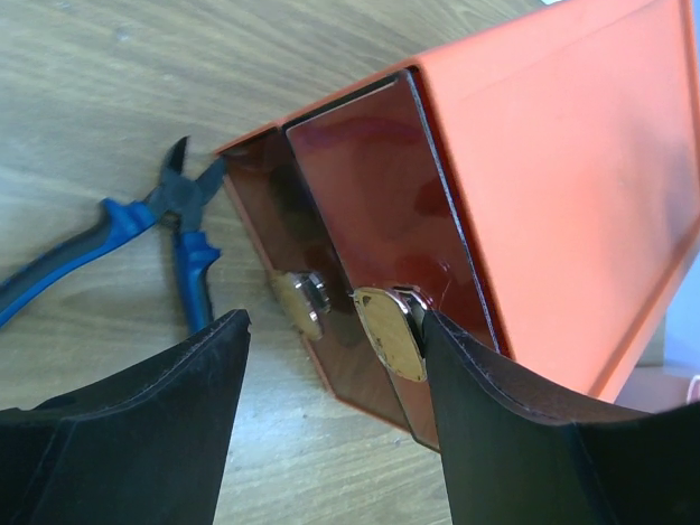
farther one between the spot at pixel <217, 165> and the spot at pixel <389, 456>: spot at pixel <389, 456>
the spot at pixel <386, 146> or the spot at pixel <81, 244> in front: spot at pixel <386, 146>
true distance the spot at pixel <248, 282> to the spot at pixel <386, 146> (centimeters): 13.6
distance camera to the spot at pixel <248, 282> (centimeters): 24.2
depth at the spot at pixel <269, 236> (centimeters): 22.7
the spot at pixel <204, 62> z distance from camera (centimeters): 22.4
